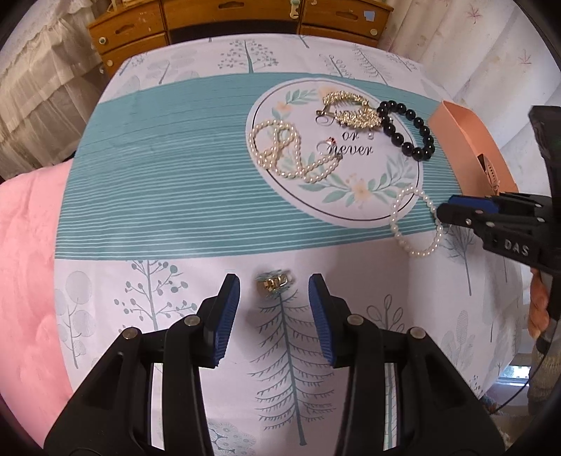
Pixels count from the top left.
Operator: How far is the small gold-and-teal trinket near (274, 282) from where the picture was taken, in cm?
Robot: 14.7 cm
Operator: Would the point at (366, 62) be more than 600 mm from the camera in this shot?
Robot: Nope
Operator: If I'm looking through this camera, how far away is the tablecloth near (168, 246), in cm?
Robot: 15.9 cm
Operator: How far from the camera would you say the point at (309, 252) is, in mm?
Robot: 166 mm
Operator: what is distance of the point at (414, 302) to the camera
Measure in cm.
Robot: 15.6 cm
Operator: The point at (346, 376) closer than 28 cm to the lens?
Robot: Yep
